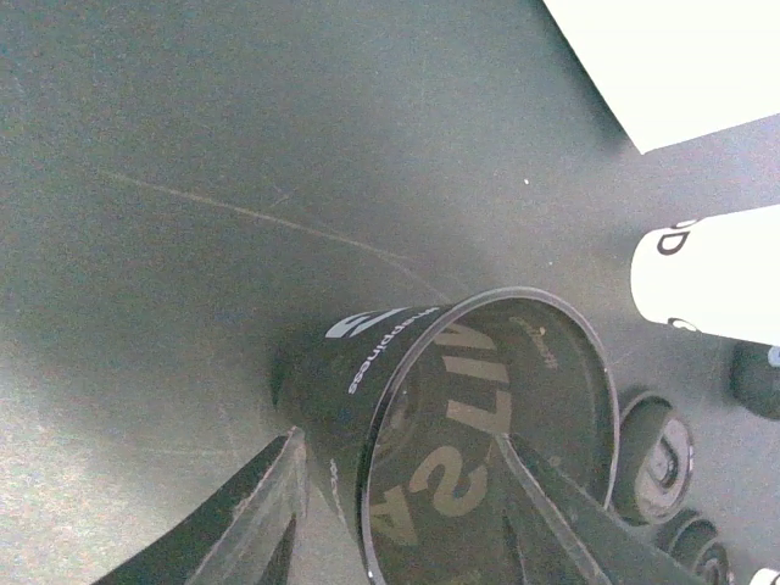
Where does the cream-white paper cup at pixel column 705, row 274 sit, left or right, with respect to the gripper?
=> Right
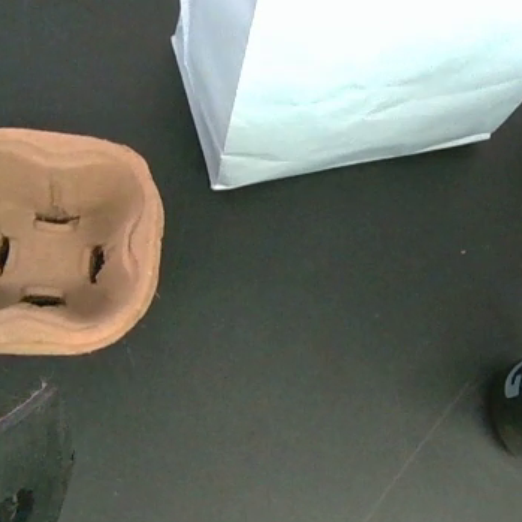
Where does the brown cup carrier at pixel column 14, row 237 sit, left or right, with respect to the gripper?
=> Left
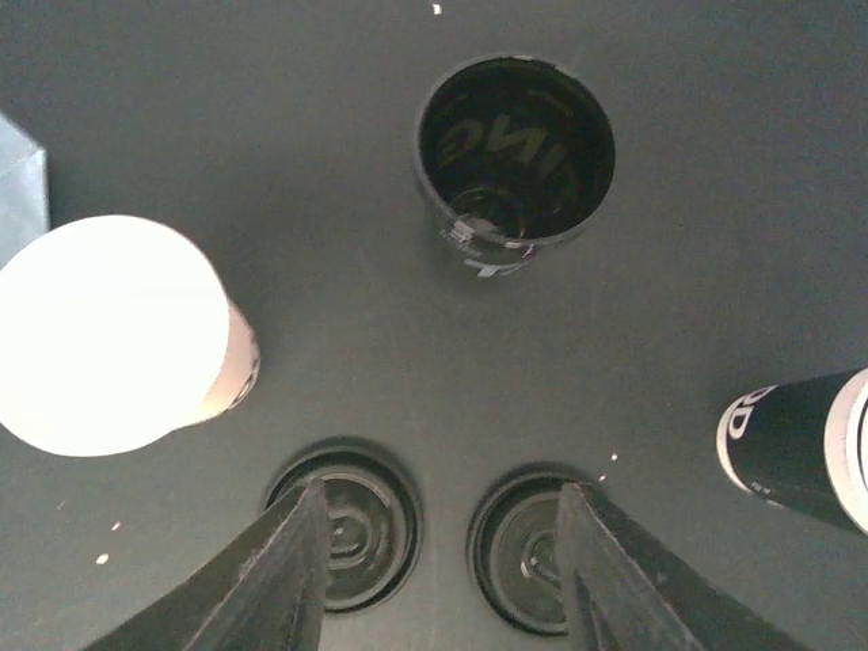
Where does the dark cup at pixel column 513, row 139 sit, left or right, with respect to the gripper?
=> Right
